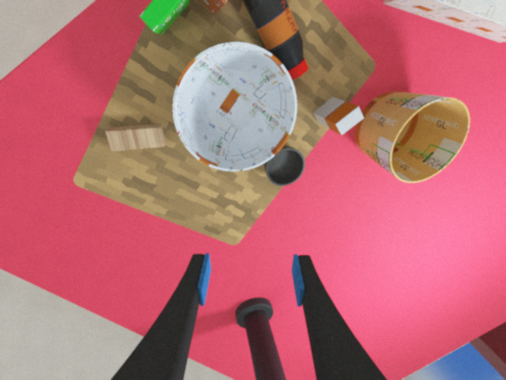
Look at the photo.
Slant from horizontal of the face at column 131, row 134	1 degree
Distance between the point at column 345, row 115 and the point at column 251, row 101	0.129 meters
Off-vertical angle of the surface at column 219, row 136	43 degrees
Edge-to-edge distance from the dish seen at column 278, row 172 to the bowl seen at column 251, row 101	0.031 meters
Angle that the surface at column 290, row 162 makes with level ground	0 degrees
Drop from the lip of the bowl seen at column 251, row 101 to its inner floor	0.069 meters
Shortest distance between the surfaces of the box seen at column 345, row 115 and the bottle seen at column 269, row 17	0.069 meters
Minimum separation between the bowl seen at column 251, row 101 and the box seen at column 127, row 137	0.037 meters
